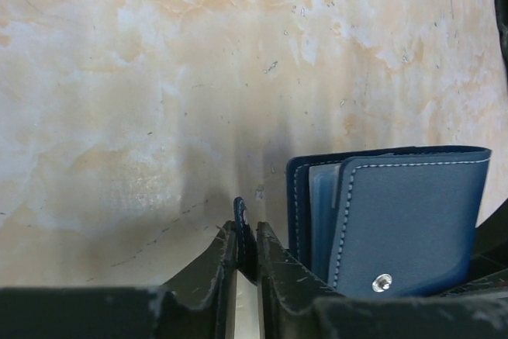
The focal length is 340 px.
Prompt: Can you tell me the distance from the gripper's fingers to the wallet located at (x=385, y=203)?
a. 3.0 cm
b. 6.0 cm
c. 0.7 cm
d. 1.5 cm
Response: b

